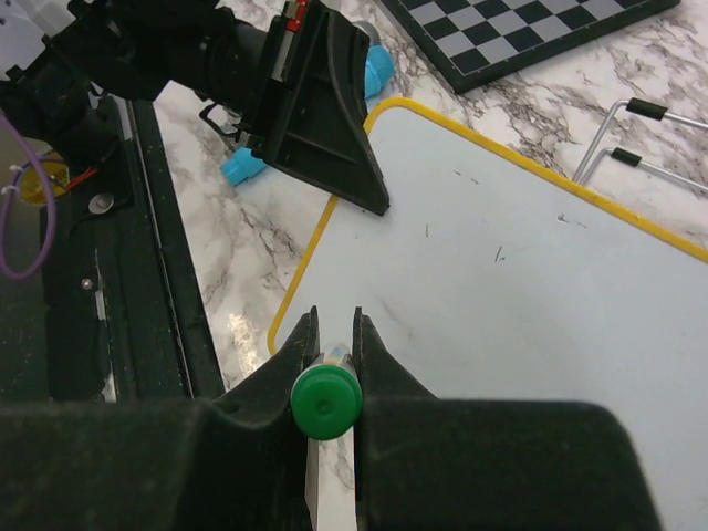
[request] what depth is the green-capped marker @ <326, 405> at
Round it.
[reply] Maybe 7 centimeters.
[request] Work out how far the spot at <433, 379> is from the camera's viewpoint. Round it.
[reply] Close to 28 centimeters.
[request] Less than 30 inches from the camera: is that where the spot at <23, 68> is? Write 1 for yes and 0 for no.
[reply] 1
